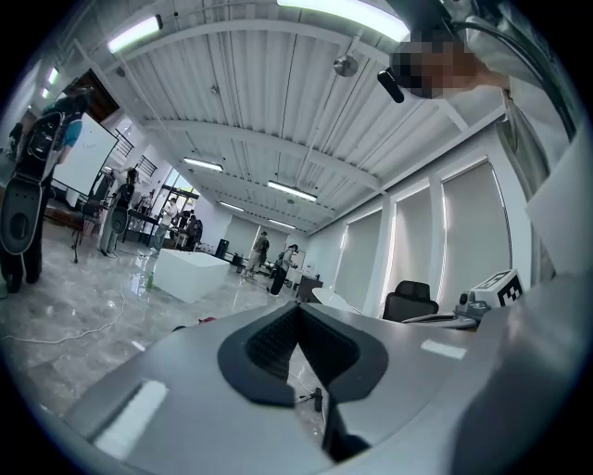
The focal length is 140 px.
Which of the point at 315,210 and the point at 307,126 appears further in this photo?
the point at 315,210

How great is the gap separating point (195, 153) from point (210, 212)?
2.336 meters

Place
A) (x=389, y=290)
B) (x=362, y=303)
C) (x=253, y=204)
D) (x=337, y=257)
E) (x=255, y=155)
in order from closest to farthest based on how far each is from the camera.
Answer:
(x=389, y=290)
(x=362, y=303)
(x=255, y=155)
(x=337, y=257)
(x=253, y=204)

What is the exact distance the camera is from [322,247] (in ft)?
16.570

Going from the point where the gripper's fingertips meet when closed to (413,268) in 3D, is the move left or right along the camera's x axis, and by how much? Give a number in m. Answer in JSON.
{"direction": "right", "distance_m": 1.693}

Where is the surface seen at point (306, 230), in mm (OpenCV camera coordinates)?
(439, -177, 5204)

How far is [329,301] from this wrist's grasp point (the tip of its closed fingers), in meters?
2.440

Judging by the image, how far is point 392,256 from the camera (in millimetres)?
2041

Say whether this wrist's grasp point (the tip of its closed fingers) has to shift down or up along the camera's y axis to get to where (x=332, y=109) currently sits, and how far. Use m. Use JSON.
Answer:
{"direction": "up", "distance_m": 1.688}

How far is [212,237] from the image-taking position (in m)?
4.734

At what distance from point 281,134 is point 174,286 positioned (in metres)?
2.908

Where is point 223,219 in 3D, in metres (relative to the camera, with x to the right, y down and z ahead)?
(-2.668, -0.597, 4.909)

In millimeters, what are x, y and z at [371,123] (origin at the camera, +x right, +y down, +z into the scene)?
(1012, -1475, 1413)

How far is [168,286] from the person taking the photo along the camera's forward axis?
5.084ft

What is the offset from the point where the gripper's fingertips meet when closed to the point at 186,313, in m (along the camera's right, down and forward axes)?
(-1.349, 0.918, 1.234)

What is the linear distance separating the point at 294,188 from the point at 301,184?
42.1 cm

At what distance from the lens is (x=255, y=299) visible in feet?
9.538

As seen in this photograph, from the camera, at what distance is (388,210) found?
87.90 inches

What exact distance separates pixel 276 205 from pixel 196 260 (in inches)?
128.25

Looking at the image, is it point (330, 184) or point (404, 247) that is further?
point (330, 184)

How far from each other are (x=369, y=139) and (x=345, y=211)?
2.199 m

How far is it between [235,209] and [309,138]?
3.870m

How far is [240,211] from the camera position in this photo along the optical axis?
496.9cm

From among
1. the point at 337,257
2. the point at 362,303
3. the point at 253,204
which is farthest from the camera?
the point at 253,204

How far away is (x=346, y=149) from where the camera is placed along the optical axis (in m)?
2.003

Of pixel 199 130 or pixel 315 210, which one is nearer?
pixel 199 130

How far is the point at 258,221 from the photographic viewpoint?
508.0 centimetres
